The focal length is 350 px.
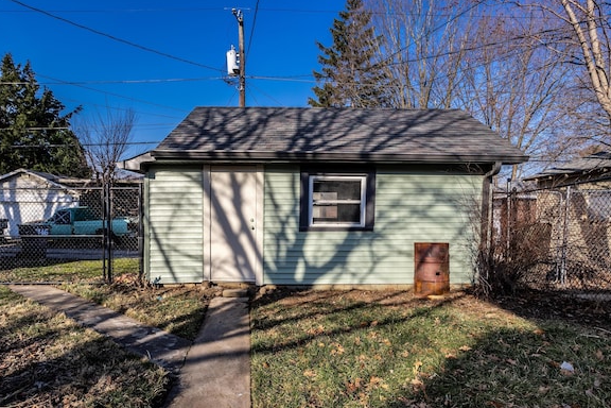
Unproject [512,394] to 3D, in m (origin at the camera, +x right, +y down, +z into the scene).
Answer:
(1.68, 1.54, 2.76)

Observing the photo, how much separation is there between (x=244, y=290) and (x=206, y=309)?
3.08 ft

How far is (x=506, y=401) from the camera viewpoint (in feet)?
8.82

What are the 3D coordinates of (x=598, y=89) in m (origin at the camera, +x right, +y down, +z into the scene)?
(6.26, -2.43, 7.40)

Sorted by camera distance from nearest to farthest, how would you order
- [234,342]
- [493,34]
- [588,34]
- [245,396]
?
1. [245,396]
2. [234,342]
3. [588,34]
4. [493,34]

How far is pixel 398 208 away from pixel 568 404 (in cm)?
399

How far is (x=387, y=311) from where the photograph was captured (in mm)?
5063

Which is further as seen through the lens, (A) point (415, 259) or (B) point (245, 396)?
(A) point (415, 259)

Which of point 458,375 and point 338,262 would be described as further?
point 338,262

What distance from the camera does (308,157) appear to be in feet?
19.3

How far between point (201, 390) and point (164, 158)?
4.00m

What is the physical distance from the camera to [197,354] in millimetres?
3681

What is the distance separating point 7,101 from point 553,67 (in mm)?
31393

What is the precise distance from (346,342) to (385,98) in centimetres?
1805

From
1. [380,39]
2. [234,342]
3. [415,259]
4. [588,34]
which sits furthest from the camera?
[380,39]

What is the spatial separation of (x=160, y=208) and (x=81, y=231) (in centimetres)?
860

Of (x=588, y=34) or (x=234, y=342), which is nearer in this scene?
(x=234, y=342)

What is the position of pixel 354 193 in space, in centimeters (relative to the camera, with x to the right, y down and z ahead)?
(90, -18, 635)

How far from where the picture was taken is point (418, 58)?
17656 millimetres

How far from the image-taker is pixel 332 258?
6318mm

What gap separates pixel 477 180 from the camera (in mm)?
6280

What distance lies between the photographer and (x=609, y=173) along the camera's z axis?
9.51m

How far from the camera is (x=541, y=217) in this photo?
580cm
